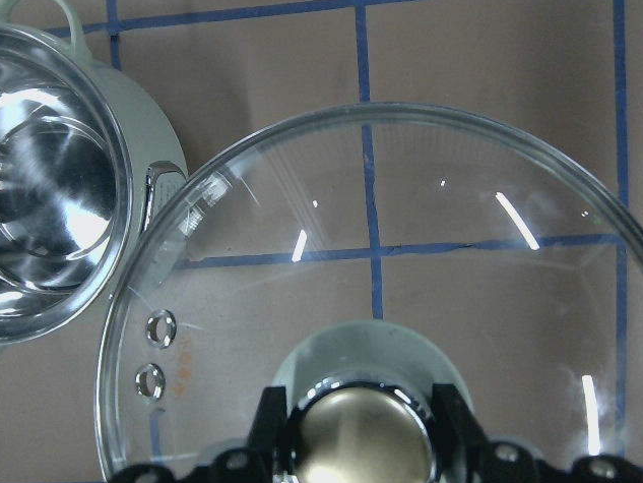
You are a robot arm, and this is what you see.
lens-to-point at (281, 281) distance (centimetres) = 46.5
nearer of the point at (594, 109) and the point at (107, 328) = point at (107, 328)
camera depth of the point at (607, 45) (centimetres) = 42.3
